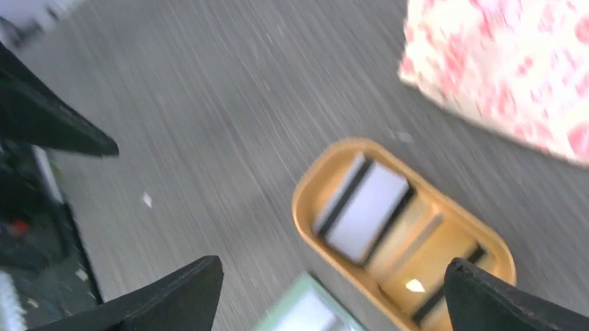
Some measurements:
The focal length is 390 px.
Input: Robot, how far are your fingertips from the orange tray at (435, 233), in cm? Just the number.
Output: 20.7
